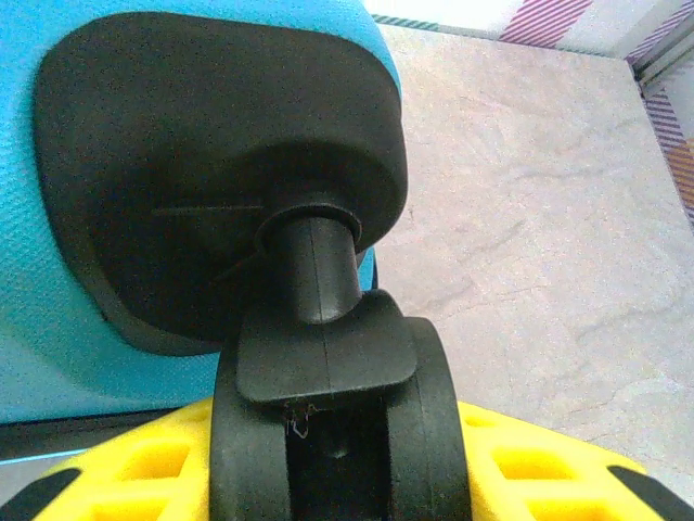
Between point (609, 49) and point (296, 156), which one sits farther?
point (609, 49)

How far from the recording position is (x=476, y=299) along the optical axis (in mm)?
394

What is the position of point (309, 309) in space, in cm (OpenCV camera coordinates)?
(-0.5, 0.8, 7.0)

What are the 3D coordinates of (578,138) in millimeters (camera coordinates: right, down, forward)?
(282, -147, 501)

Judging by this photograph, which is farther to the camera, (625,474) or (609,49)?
(609,49)

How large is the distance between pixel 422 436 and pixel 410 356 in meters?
0.01

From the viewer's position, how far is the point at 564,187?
1.540 feet

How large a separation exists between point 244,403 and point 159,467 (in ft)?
0.07

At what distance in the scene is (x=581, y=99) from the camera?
1.725 feet

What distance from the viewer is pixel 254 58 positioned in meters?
0.07

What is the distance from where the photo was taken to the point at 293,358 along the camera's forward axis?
0.07 m

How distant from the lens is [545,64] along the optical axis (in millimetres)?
530

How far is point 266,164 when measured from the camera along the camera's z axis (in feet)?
0.23

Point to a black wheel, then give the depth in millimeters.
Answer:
(428,402), 68 millimeters

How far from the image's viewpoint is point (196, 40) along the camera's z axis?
6.8cm

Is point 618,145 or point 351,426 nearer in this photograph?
point 351,426

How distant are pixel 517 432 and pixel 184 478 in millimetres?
54

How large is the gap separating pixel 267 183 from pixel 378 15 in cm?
49.2
